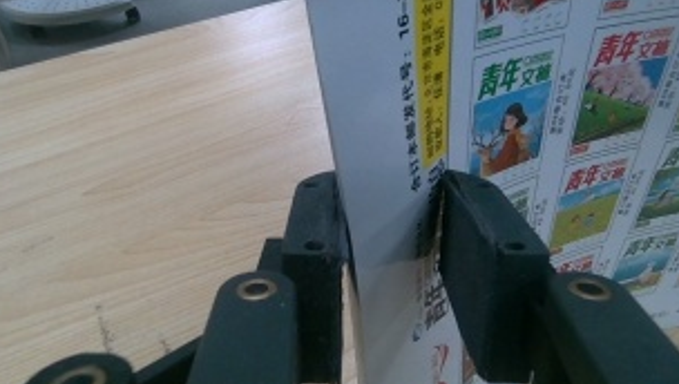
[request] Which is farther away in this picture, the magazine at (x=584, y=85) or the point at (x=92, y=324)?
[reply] point at (x=92, y=324)
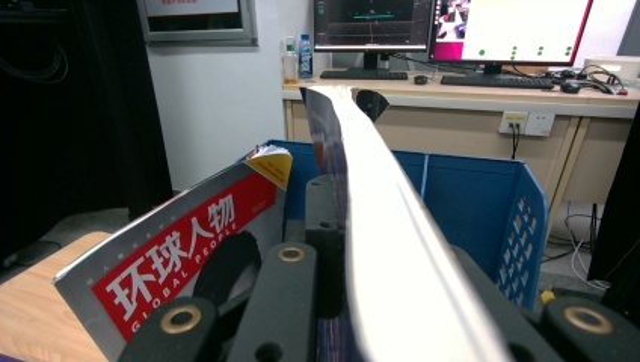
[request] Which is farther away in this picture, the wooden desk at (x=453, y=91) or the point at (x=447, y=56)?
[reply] point at (x=447, y=56)
